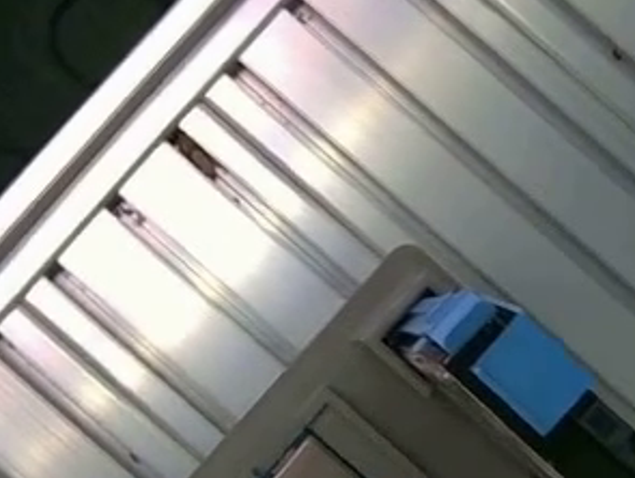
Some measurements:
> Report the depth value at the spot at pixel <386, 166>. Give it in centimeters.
38.4 cm
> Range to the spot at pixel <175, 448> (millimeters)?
374 mm
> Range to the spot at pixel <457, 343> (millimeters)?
212 mm
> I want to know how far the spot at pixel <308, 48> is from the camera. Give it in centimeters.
38.8 cm
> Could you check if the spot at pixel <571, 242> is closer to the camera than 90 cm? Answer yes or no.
Yes
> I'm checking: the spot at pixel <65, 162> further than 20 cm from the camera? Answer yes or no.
Yes
